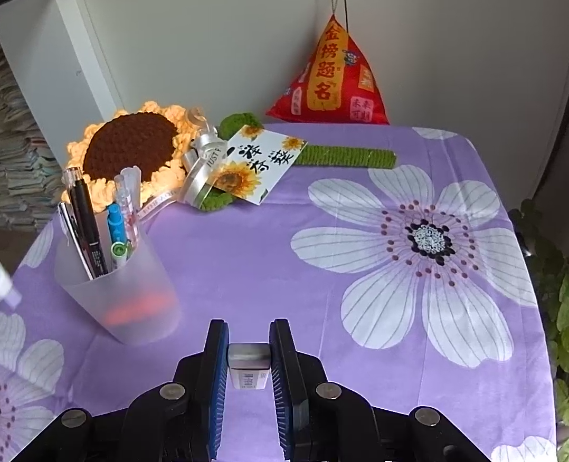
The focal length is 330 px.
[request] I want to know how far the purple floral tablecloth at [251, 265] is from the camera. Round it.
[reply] Roughly 12 in.
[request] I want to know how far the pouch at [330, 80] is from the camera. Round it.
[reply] Roughly 19 in.
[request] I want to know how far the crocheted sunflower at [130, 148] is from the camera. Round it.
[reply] Roughly 13 in.
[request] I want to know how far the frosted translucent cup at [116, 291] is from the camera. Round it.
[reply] Roughly 8 in.
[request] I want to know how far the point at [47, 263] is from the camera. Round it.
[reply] Roughly 13 in.
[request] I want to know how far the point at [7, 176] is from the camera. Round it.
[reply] Roughly 37 in.
